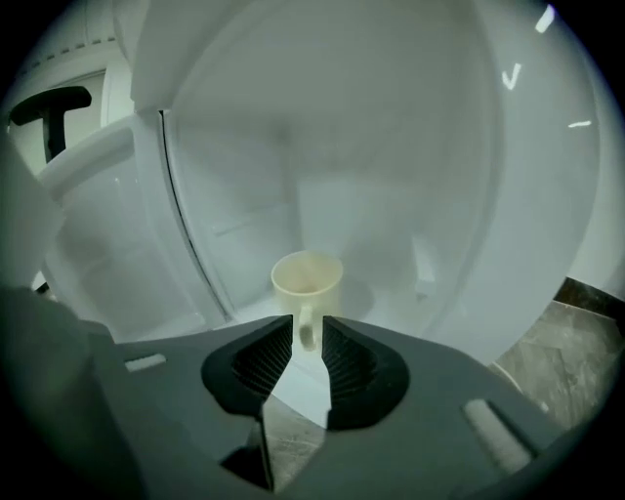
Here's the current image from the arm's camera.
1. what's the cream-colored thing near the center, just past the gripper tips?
it's a mug with a handle.
2. What's the range from the camera to point <189, 216>? Answer in centimeters.
33.3 centimetres
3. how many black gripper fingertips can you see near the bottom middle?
there are two black gripper fingertips.
4. Tell which is farther away: point <183, 193> or the spot seen at <411, 177>.
Point <183, 193>
5. Find the depth of point <411, 171>. Answer in centimeters.
24.5 centimetres
6. What's the depth to point <420, 179>? Answer in centimeters.
23.9 centimetres
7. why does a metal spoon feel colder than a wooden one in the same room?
metal conducts heat away from your hand faster than wood does.
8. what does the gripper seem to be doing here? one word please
grasping
